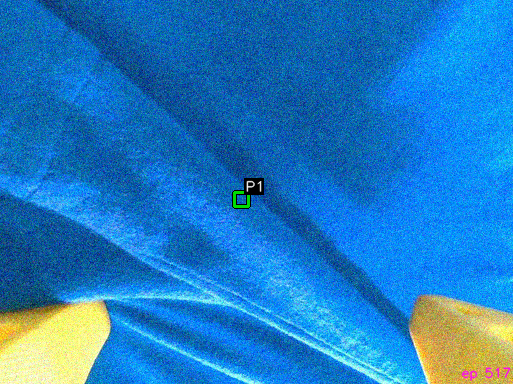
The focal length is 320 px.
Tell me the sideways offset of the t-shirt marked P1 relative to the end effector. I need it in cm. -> left 0.4 cm
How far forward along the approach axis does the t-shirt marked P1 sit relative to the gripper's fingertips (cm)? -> ~1.2 cm
